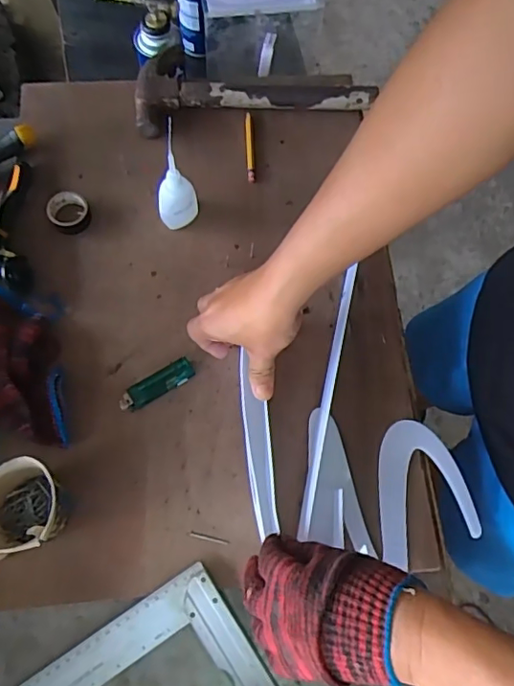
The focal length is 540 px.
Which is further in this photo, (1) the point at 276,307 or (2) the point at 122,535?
(2) the point at 122,535

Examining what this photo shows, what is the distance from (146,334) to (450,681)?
403 millimetres

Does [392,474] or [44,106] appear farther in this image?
[44,106]

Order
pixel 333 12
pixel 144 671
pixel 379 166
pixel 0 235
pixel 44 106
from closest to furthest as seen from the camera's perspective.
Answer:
pixel 379 166 < pixel 144 671 < pixel 0 235 < pixel 44 106 < pixel 333 12

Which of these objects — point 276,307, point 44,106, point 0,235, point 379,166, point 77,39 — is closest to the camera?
point 379,166

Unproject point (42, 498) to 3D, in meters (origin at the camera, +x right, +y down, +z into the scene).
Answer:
(-0.197, 0.143, 0.495)

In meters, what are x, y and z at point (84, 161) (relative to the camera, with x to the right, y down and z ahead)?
(-0.206, -0.217, 0.647)

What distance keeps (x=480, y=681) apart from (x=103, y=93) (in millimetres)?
704

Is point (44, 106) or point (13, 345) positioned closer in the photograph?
point (13, 345)

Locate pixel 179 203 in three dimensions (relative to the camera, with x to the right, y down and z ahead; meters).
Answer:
(-0.084, -0.151, 0.584)

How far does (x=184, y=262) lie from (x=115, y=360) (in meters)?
0.13

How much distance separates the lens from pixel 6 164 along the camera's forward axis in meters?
0.65

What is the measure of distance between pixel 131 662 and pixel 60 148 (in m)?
0.56

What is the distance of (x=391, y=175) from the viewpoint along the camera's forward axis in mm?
340

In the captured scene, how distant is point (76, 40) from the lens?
3.090 feet

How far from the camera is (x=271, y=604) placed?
0.40 m

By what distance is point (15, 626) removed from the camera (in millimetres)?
493

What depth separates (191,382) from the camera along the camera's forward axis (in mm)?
556

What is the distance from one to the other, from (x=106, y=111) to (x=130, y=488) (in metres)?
0.46

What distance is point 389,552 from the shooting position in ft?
1.67

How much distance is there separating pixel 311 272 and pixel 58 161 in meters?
0.40

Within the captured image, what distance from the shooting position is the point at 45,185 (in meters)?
0.62

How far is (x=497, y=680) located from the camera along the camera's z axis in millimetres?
317
